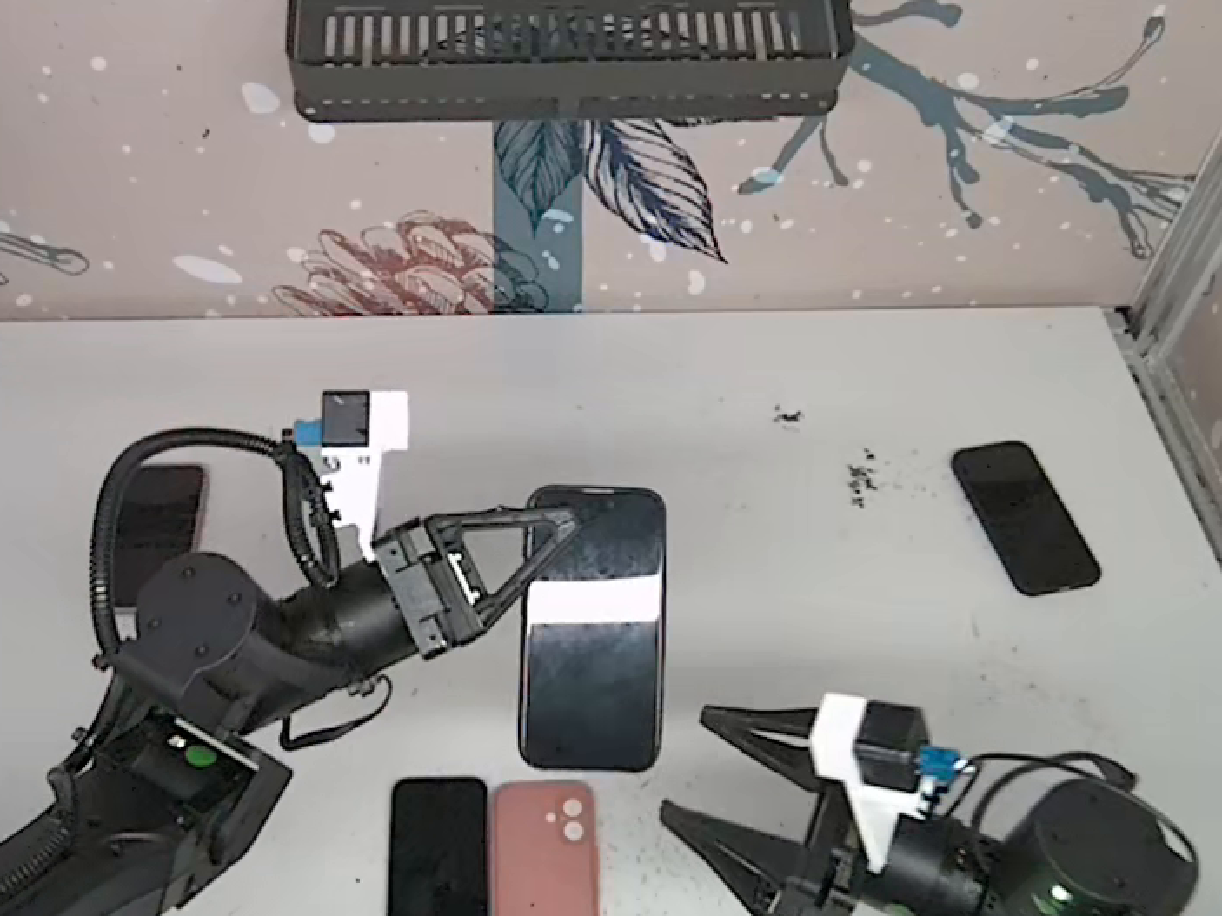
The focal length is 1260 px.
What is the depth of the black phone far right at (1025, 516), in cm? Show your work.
True span ≈ 15.1 cm
Edge pixels: (985, 442), (1065, 590)
Apparent span = √((1065 - 985)² + (590 - 442)²) = 168 px
Depth = focal length · true span / apparent span = 1260 · 15.1 / 168 = 113.2 cm
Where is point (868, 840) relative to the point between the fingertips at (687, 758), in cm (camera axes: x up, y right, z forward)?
-2.1, 7.6, -7.2
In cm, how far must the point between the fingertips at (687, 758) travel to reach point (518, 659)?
10.9
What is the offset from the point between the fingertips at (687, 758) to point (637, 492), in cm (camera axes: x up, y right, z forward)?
14.3, -2.8, -0.6
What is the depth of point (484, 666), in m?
0.660
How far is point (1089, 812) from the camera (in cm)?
56.7
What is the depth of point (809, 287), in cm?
126.9
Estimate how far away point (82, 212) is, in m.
1.198
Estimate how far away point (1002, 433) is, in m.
1.167
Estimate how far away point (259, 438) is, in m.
0.677
